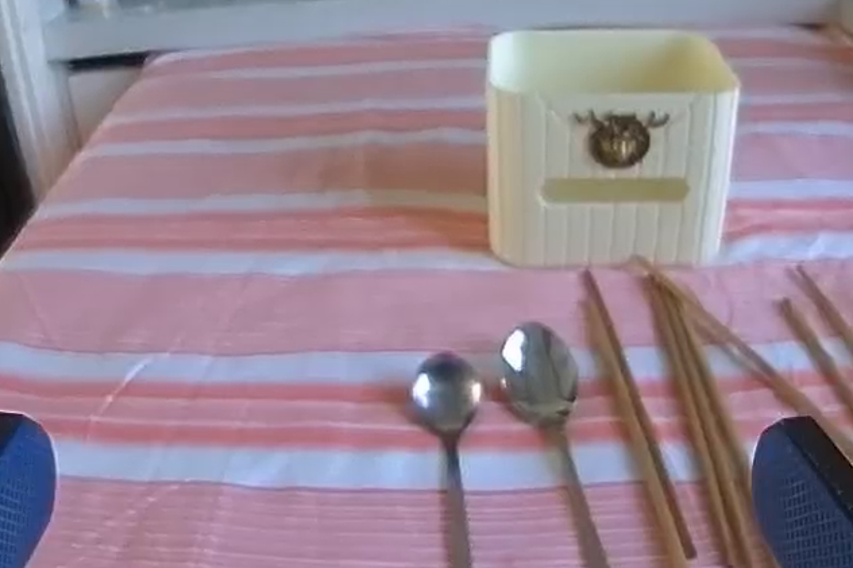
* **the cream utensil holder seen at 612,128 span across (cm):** 16
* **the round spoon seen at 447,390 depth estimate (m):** 0.42
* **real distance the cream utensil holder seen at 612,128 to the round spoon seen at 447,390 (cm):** 19
